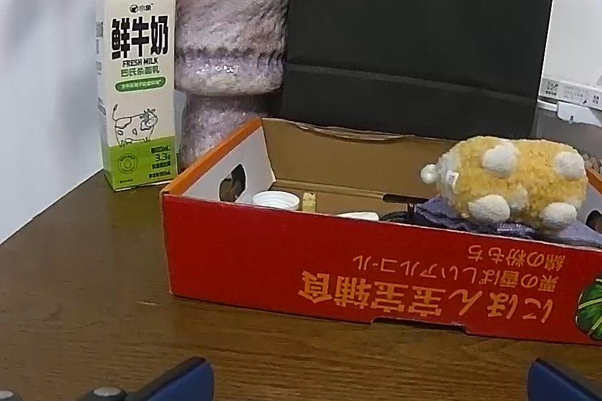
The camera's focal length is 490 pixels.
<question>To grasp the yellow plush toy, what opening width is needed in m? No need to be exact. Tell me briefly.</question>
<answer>Close to 0.05 meters.</answer>
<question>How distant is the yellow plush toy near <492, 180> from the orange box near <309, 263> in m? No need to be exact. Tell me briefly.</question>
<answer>Roughly 0.12 meters.</answer>
